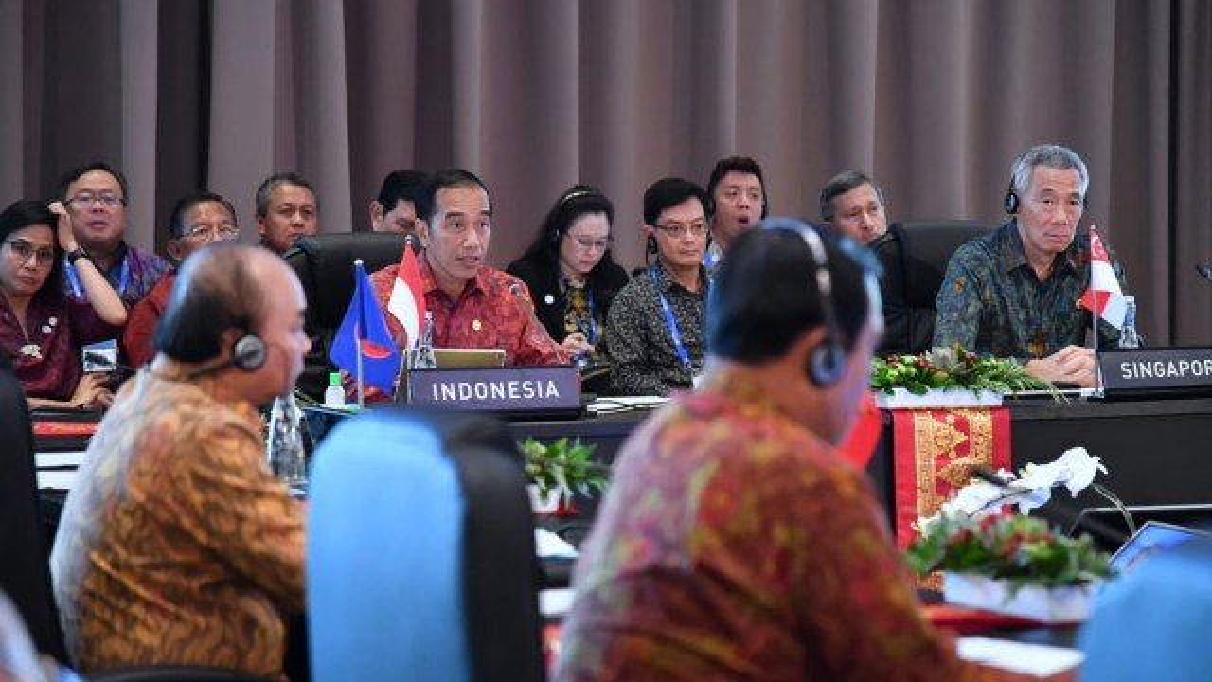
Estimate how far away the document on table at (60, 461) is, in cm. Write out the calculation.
Edge pixels: (35, 460), (82, 459)
Physical size across the line of sight ≈ 9.4 cm
Size in pixels = √((82 - 35)² + (460 - 459)²) = 47 px
Focal length ≈ 3430 px
Distance = focal length × physical size / size in pixels = 3430 × 9.4 / 47 = 686.0 cm
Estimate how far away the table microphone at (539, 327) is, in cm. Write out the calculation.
Edge pixels: (516, 278), (553, 363)
Physical size across the line of sight ≈ 24.6 cm
Size in pixels = √((553 - 516)² + (363 - 278)²) = 93 px
Distance = focal length × physical size / size in pixels = 3430 × 24.6 / 93 = 907.3 cm
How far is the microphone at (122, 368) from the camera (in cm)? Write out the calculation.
Edge pixels: (82, 365), (138, 368)
Physical size across the line of sight ≈ 14.7 cm
Size in pixels = √((138 - 82)² + (368 - 365)²) = 56 px
Distance = focal length × physical size / size in pixels = 3430 × 14.7 / 56 = 900.4 cm
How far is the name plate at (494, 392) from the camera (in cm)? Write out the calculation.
Edge pixels: (406, 392), (581, 388)
Physical size across the line of sight ≈ 36.4 cm
Size in pixels = √((581 - 406)² + (392 - 388)²) = 175 px
Distance = focal length × physical size / size in pixels = 3430 × 36.4 / 175 = 713.4 cm
